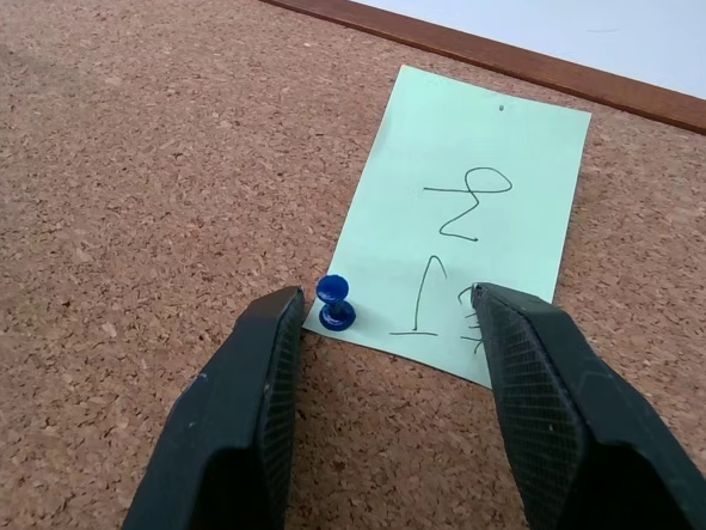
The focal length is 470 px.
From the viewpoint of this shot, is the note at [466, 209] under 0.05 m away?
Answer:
no
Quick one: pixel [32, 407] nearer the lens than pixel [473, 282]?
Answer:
yes
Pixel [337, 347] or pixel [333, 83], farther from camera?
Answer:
pixel [333, 83]
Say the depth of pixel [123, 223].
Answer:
~0.121 m
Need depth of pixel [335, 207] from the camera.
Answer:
~0.125 m
